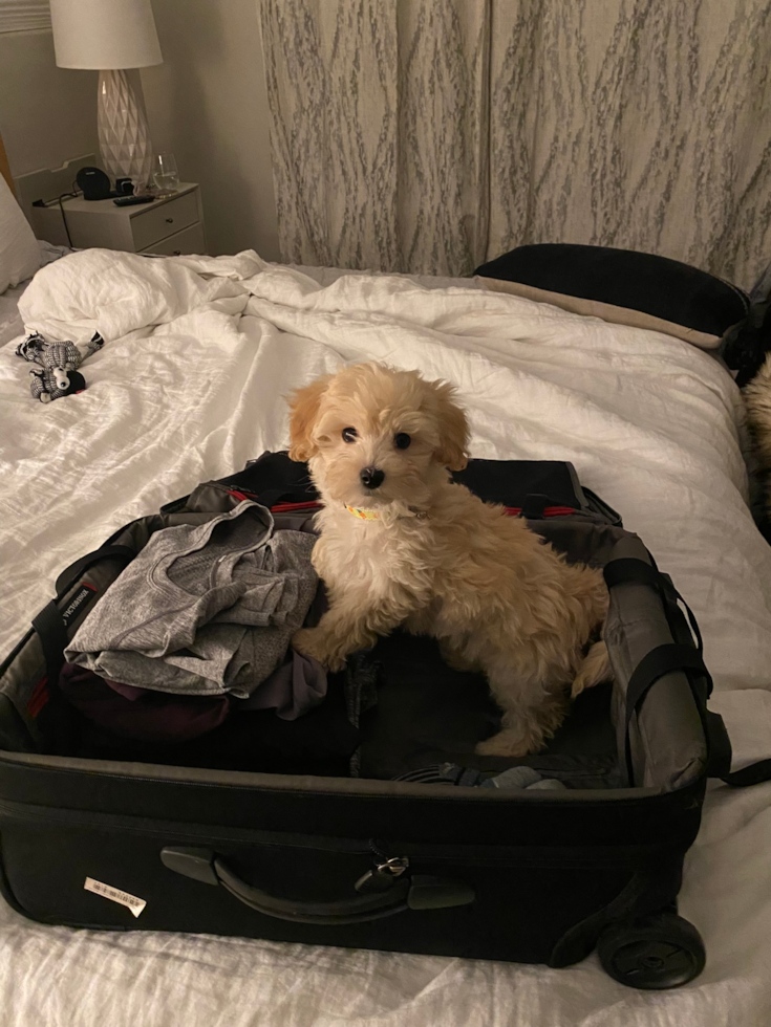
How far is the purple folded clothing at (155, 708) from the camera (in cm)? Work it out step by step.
Edge pixels: (59, 684), (225, 720)
True span across the line of sight ≈ 22.8 cm
Span in pixels = √((225 − 59)² + (720 − 684)²) = 170 px
Focal length ≈ 720 px
Distance from the camera = focal length × true span / span in pixels = 720 × 22.8 / 170 = 96.6 cm
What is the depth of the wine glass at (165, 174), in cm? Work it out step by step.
Edge pixels: (161, 153), (169, 193)
True span across the line of sight ≈ 17.6 cm
Span in pixels = √((169 − 161)² + (193 − 153)²) = 41 px
Distance from the camera = focal length × true span / span in pixels = 720 × 17.6 / 41 = 309.1 cm
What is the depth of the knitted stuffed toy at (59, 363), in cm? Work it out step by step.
Edge pixels: (16, 347), (102, 346)
True span across the line of sight ≈ 21.2 cm
Span in pixels = √((102 − 16)² + (347 − 346)²) = 86 px
Distance from the camera = focal length × true span / span in pixels = 720 × 21.2 / 86 = 177.5 cm
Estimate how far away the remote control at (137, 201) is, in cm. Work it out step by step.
Edge pixels: (113, 203), (155, 197)
True span across the line of sight ≈ 17.2 cm
Span in pixels = √((155 − 113)² + (203 − 197)²) = 42 px
Distance from the camera = focal length × true span / span in pixels = 720 × 17.2 / 42 = 294.9 cm
